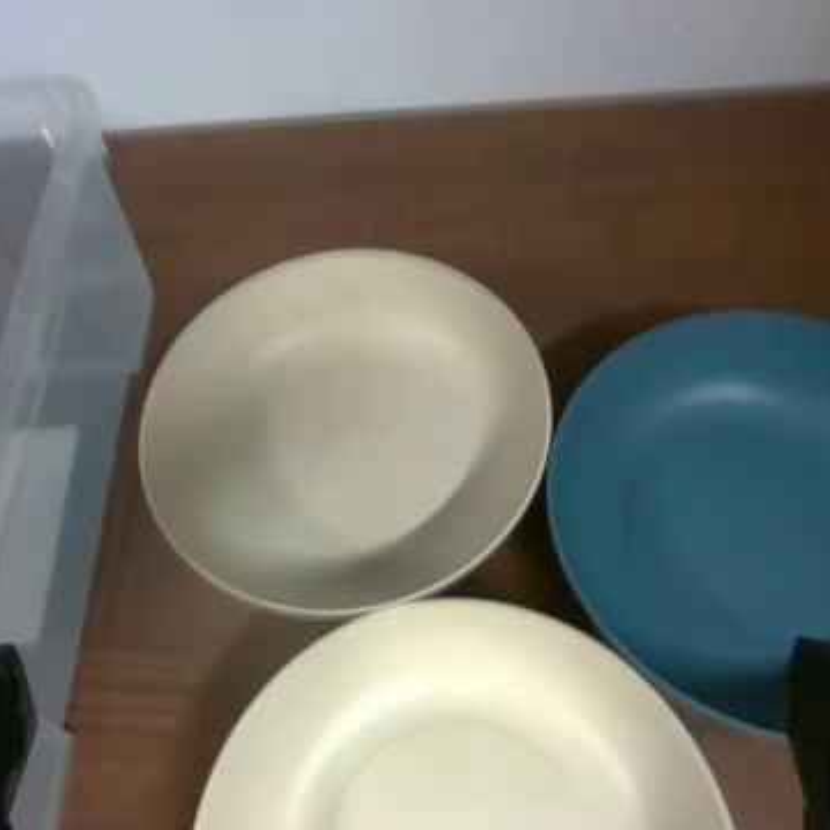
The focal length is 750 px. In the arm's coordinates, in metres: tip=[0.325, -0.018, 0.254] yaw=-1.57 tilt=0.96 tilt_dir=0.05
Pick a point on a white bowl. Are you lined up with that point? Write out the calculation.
White bowl: pixel (346, 413)
Where the gripper would land, going straight down: (439, 800)
Gap right in the picture ≈ -0.046 m
Gap up in the picture ≈ 0.195 m
Picture right, in the arm's axes = (cos(yaw), sin(yaw)) = (cos(-1.57), sin(-1.57)) = (0.001, -1.000)
Picture up, in the arm's axes = (-sin(yaw), cos(yaw)) = (1.000, 0.001)
Move = gap right × picture right + gap up × picture up = -0.046 × (0.001, -1.000) + 0.195 × (1.000, 0.001) = (0.195, 0.046) m
Target = tip + move = (0.325, -0.018) + (0.195, 0.046) = (0.520, 0.028) m
Length of the move = √(0.195² + 0.046²) = 0.200 m
Lined up (within 0.02 m)? 0.200 ≥ 0.02, so no
